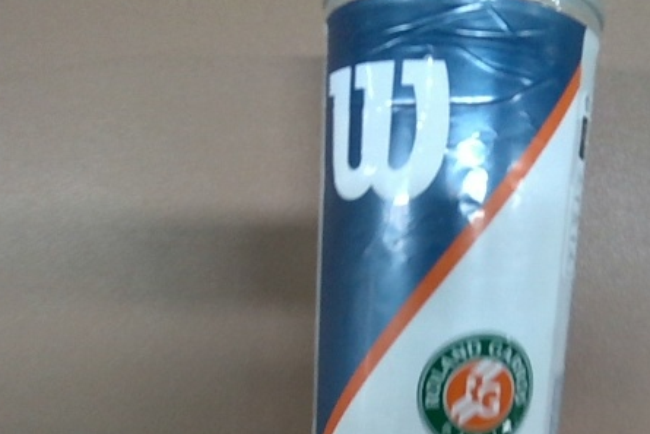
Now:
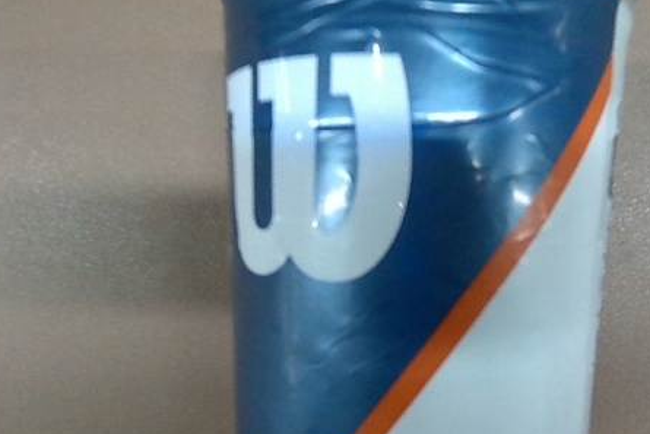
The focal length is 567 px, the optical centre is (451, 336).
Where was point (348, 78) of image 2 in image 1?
[412, 75]
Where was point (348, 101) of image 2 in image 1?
[412, 89]
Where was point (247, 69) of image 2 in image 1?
[347, 68]
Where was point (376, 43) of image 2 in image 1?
[430, 53]
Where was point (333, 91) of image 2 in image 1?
[403, 82]
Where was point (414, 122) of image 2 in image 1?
[451, 101]
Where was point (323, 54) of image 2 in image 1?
[398, 60]
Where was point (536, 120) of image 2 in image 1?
[527, 103]
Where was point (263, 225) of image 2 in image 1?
[354, 167]
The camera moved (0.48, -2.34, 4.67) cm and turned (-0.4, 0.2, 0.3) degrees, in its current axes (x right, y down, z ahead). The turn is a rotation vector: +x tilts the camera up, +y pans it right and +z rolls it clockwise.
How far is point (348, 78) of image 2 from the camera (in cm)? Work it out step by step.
Match in image 1: (412, 75)
Lens distortion: small
Corrected for the turn = (412, 75) rotated by (0.4, -0.2, -0.3) degrees = (408, 70)
Disparity in x = 408 - 348 = 60 px
Pixels from centre = 408 - 451 = -43 px
Depth = (focal length * move right - pixels from centre * move ahead) / disparity = (567 * 0.48 - (-43) * 4.67) / 60 = (272.16 - (-200.81)) / 60 = 472.97 / 60 = 7.9 cm
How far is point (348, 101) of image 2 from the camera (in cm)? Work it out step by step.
Match in image 1: (412, 89)
Lens distortion: small
Corrected for the turn = (412, 89) rotated by (0.4, -0.2, -0.3) degrees = (409, 84)
Disparity in x = 409 - 348 = 61 px
Pixels from centre = 409 - 451 = -42 px
Depth = (focal length * move right - pixels from centre * move ahead) / disparity = (567 * 0.48 - (-42) * 4.67) / 61 = (272.16 - (-196.14)) / 61 = 468.3 / 61 = 7.7 cm
